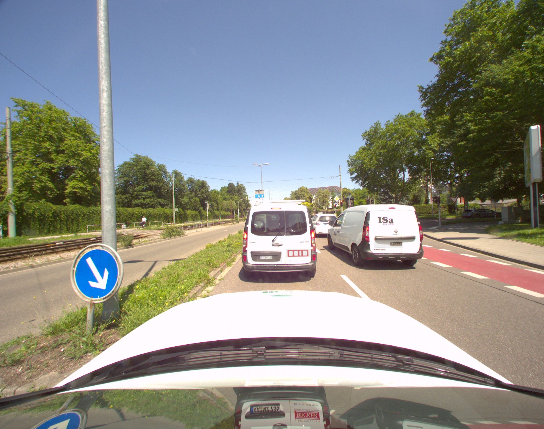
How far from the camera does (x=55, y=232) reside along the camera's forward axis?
19907 mm

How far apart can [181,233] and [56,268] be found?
9.70m

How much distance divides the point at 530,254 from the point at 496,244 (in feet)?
6.26

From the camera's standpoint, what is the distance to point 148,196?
4012 centimetres

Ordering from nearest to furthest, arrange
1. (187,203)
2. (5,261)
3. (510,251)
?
1. (510,251)
2. (5,261)
3. (187,203)

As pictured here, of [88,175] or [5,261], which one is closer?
[5,261]

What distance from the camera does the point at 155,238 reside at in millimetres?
15461

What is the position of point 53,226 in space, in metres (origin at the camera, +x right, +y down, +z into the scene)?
(-21.52, 1.25, 19.70)

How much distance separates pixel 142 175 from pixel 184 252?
4091 cm

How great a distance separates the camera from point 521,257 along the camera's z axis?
6.21m

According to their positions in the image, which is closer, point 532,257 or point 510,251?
point 532,257

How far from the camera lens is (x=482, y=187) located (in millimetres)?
15871

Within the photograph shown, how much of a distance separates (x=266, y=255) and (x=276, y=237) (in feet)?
1.51

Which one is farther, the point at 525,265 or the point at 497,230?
the point at 497,230

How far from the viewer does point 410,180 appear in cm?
3681

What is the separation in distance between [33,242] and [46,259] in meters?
9.03

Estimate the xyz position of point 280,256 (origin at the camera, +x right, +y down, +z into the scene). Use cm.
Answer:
(11, 94, 450)

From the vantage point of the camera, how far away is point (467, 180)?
56.3 feet

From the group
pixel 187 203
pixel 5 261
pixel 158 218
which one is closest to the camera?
pixel 5 261

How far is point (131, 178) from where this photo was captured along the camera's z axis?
4608 cm

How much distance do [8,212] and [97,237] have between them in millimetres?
6317

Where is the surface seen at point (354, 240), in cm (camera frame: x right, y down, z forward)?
(233, 79, 602)

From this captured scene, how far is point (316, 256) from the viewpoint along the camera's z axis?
455cm
